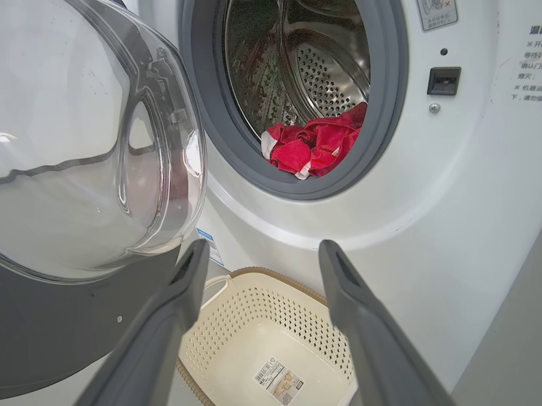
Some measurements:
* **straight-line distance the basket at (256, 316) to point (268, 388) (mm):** 149
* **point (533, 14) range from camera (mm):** 178
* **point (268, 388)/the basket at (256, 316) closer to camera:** point (268, 388)
